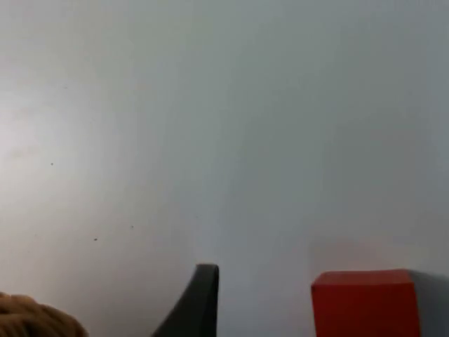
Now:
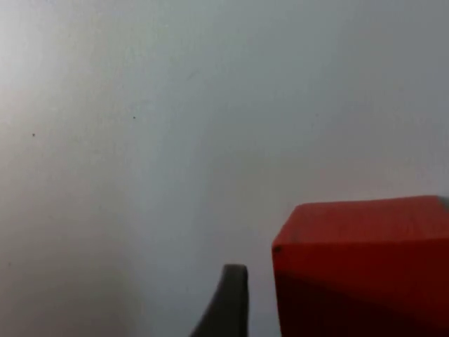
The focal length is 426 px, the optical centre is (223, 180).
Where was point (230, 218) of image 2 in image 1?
[255, 279]
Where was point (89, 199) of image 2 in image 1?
[163, 266]
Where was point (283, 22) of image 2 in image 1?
[287, 162]
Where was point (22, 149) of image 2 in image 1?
[121, 232]
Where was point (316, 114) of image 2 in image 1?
[307, 215]
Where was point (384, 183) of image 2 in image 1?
[348, 257]
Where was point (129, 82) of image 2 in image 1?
[194, 193]
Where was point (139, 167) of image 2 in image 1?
[197, 245]
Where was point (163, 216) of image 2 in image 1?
hidden
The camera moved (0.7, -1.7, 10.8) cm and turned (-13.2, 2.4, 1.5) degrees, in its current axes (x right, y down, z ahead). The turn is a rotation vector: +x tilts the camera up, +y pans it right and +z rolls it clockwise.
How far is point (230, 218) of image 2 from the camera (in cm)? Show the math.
Match in image 1: (255, 279)
Lens distortion: small
Corrected for the turn = (255, 279) rotated by (13.2, -2.4, -1.5) degrees = (238, 178)
Parallax in y = 178 - 218 = -40 px
Pixels from centre = 178 - 180 = -2 px
Depth = (focal length * move down - pixels from centre * move ahead) / parallax = (426 * (-1.7) - (-2) * 10.8) / (-40) = (-724.2 - (-21.6)) / (-40) = -702.6 / (-40) = 17.6 cm
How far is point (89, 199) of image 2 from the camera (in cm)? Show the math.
Match in image 1: (163, 266)
Lens distortion: small
Corrected for the turn = (163, 266) rotated by (13.2, -2.4, -1.5) degrees = (147, 169)
Parallax in x = 147 - 89 = 58 px
Pixels from centre = 147 - 223 = -76 px
Depth = (focal length * move right - pixels from centre * move ahead) / parallax = (426 * 0.7 - (-76) * 10.8) / 58 = (298.2 - (-820.8)) / 58 = 1119 / 58 = 19.3 cm
